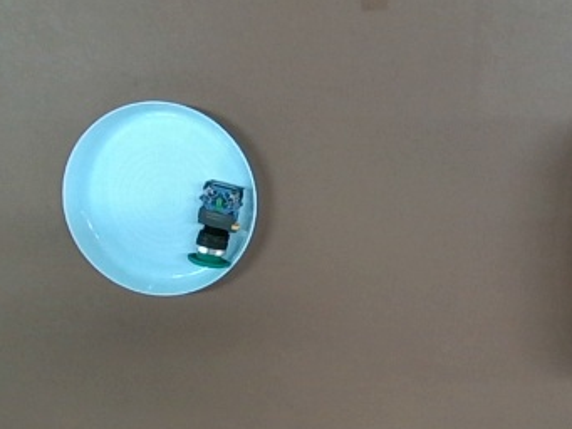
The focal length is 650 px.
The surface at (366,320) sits 628mm from the camera.
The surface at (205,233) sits 611mm from the camera.
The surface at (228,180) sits 621mm from the camera.
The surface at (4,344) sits 687mm from the camera.
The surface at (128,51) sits 617mm from the camera.
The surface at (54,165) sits 647mm from the camera.
